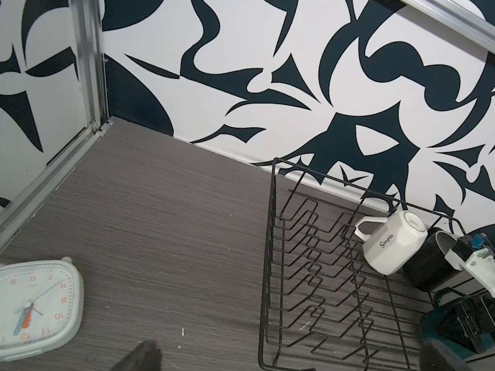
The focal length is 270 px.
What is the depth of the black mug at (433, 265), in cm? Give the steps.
Real size ≈ 12.5 cm
Edge pixels: (417, 288), (454, 236)
Size in the image = √((454 − 417)² + (288 − 236)²) = 64 px
Depth = focal length × real size ÷ size in the image = 270 × 12.5 ÷ 64 = 52.7 cm
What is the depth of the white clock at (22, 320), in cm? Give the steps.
Real size ≈ 9.6 cm
Edge pixels: (16, 263), (27, 356)
Size in the image = √((27 − 16)² + (356 − 263)²) = 94 px
Depth = focal length × real size ÷ size in the image = 270 × 9.6 ÷ 94 = 27.6 cm
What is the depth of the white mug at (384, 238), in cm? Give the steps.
Real size ≈ 12.4 cm
Edge pixels: (364, 256), (414, 214)
Size in the image = √((414 − 364)² + (256 − 214)²) = 65 px
Depth = focal length × real size ÷ size in the image = 270 × 12.4 ÷ 65 = 51.5 cm
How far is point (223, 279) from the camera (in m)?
0.44
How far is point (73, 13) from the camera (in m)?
0.45
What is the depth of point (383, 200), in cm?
76.1
